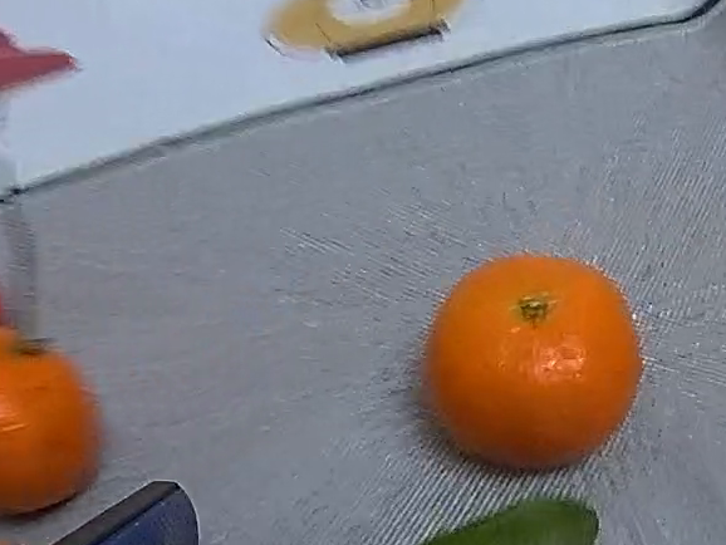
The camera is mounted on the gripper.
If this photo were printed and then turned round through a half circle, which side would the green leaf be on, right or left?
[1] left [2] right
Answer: 1
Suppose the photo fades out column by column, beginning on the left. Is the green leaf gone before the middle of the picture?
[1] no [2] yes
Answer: 1
